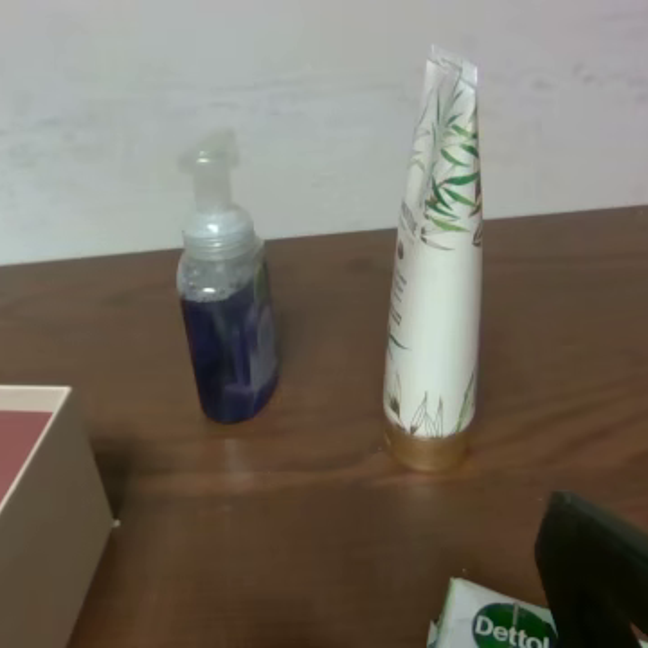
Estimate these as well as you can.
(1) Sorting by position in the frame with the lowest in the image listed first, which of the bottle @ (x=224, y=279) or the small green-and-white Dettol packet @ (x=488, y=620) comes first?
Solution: the small green-and-white Dettol packet
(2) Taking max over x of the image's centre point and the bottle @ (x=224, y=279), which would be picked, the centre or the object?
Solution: the centre
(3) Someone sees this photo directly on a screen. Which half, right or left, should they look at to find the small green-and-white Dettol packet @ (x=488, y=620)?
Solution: right
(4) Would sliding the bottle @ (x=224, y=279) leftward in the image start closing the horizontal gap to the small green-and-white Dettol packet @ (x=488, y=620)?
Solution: no
